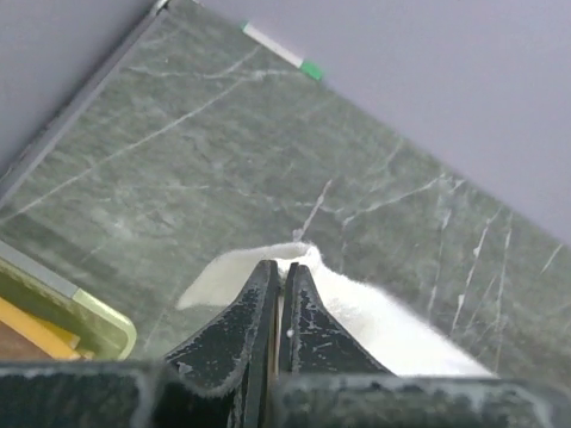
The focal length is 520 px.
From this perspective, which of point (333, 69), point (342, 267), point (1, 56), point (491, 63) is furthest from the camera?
point (333, 69)

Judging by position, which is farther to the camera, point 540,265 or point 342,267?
point 540,265

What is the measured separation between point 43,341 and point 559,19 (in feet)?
1.809

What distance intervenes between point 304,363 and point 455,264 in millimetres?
621

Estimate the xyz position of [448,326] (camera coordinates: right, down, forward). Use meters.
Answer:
(0.202, 0.138, 0.627)

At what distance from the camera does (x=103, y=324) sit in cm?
44.9

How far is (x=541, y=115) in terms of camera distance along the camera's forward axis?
571 millimetres

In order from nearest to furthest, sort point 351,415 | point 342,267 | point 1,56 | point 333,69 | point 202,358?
point 351,415, point 202,358, point 1,56, point 342,267, point 333,69

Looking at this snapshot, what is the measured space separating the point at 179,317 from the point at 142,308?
3.8cm

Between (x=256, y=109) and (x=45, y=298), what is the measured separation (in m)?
0.319

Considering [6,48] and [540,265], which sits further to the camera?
[540,265]

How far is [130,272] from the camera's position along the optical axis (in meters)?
0.536

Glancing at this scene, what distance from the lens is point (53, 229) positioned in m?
0.526

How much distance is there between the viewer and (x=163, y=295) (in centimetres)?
53.9

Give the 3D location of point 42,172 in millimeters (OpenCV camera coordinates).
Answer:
(-251, -43, 541)

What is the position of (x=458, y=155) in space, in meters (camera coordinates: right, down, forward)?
(0.235, -0.079, 0.686)

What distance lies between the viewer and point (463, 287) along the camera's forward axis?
0.651 meters

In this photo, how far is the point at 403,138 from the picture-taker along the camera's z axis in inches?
27.35

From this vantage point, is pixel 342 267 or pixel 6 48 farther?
pixel 342 267

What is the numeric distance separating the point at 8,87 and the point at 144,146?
151mm

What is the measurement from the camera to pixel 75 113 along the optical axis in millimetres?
572

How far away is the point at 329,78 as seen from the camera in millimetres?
680

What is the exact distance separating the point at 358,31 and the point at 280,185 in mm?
202
